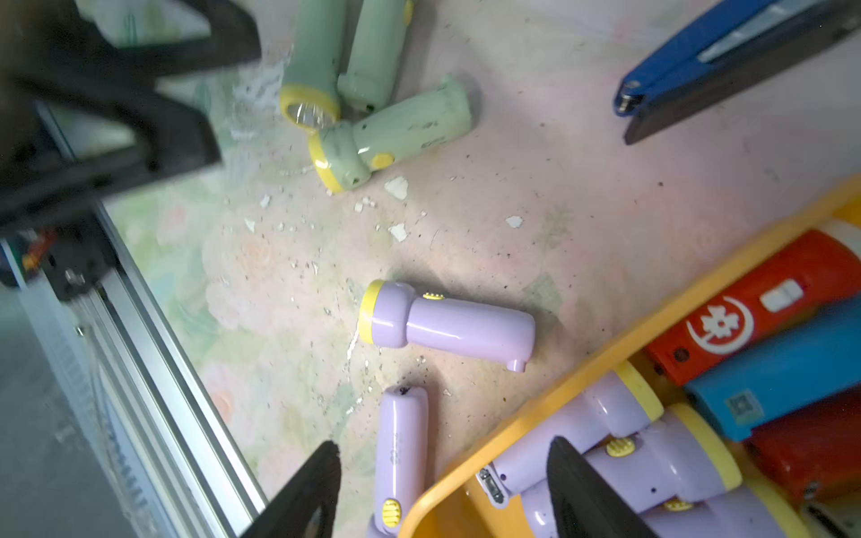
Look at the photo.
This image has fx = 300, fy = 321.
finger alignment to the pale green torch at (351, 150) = Left 2.5 inches / up 2.6 inches
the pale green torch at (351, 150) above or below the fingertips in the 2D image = Above
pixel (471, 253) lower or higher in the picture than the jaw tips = Higher
